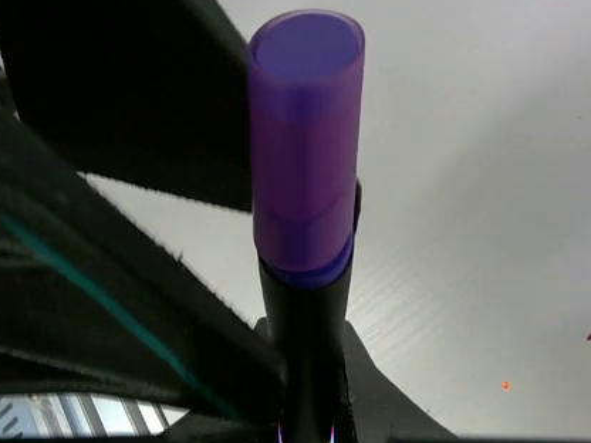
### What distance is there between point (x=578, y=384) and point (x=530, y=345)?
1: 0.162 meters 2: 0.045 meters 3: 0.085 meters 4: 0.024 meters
4: 0.024 meters

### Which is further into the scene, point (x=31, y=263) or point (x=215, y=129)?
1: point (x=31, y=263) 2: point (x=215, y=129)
2: point (x=215, y=129)

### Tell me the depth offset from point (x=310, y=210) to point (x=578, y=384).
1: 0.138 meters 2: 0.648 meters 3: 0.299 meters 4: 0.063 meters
1: 0.138 meters

